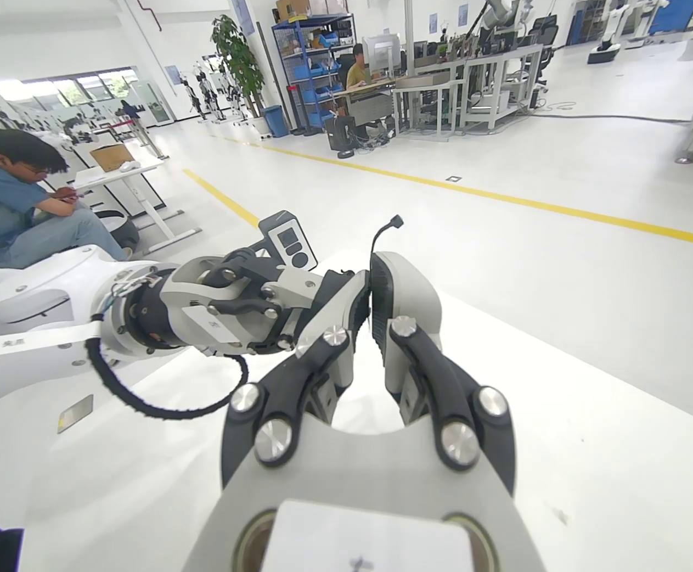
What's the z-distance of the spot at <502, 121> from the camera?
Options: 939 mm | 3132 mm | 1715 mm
3132 mm
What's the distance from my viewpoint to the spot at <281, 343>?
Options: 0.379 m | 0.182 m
0.182 m
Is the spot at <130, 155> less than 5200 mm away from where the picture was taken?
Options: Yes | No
Yes
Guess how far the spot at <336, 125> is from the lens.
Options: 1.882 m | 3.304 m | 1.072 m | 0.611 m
3.304 m
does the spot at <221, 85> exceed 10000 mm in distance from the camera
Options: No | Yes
No
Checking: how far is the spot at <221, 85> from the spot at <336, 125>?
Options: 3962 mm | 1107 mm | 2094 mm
3962 mm
